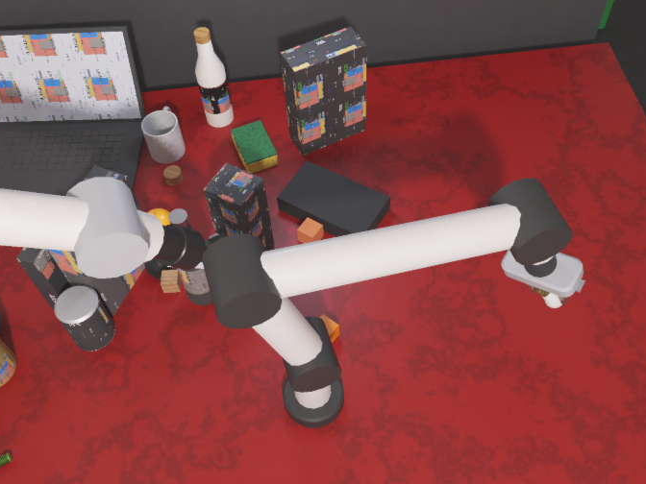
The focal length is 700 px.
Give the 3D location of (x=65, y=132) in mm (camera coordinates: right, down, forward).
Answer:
(-563, -241, 1522)

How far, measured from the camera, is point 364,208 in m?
1.335

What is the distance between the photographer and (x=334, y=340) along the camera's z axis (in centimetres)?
122.1

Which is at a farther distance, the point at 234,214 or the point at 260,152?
the point at 260,152

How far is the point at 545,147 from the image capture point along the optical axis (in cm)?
145.7

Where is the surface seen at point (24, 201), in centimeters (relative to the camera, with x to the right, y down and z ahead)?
(-33.2, -4.5, 77.2)

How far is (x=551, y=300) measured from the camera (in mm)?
1104

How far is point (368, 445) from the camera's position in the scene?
1.116 metres

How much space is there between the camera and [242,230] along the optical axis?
47.59 inches

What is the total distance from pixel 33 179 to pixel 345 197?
0.656 meters

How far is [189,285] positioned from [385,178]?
1.519 ft

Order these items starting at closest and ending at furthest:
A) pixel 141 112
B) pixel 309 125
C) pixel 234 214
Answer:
1. pixel 234 214
2. pixel 309 125
3. pixel 141 112

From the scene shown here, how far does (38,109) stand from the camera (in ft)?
4.971

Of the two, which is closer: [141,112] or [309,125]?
[309,125]

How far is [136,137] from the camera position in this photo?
1.503 meters

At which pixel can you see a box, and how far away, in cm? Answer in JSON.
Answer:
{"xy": [325, 89], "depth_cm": 135.4}

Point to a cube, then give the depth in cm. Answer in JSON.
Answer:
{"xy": [170, 280], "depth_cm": 127.0}

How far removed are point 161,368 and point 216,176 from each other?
344 mm

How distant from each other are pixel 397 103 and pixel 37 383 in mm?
922
